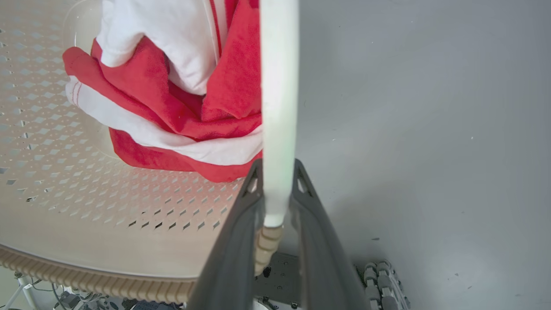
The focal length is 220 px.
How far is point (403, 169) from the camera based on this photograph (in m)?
0.351

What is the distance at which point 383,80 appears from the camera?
31.9 cm

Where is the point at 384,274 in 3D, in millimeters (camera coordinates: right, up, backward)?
(163, -180, -326)

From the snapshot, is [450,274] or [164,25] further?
[450,274]

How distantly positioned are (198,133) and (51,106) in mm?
213

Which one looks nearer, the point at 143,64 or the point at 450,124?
the point at 143,64

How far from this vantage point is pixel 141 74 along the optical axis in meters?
0.153

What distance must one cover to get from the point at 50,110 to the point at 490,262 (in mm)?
692

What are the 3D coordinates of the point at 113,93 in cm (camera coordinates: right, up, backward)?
(-12.8, 4.9, -16.6)

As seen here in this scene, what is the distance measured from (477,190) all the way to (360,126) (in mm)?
209

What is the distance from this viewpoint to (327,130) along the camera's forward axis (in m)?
0.362

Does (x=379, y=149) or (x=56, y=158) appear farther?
(x=379, y=149)

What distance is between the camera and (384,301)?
0.288 meters

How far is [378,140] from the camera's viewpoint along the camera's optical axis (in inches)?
13.62

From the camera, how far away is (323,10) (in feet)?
1.016

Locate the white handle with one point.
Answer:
(278, 84)

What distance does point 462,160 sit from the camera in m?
0.325

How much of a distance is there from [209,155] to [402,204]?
34.3 centimetres
